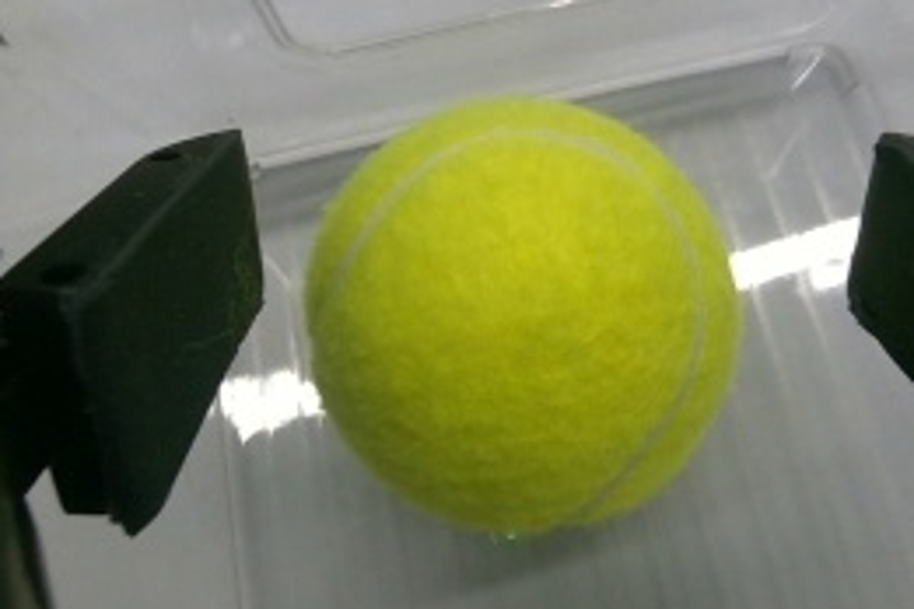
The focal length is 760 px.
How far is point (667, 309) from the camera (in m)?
0.10
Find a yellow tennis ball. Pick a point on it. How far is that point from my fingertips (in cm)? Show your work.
Where the fingertips would meet: at (541, 208), depth: about 10.8 cm
Yellow tennis ball: at (523, 309), depth: about 9.2 cm
Forward = object depth - fingertip depth = 9.2 - 10.8 = -1.6 cm
Right of the fingertips: about -0.3 cm
Down from the fingertips: about 1.3 cm
Straight-line distance = sqrt(forward^2 + right^2 + down^2) = sqrt((-1.6)^2 + (-0.3)^2 + 1.3^2) = 2.1 cm
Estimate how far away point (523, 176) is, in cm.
9.8
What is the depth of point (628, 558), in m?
0.14
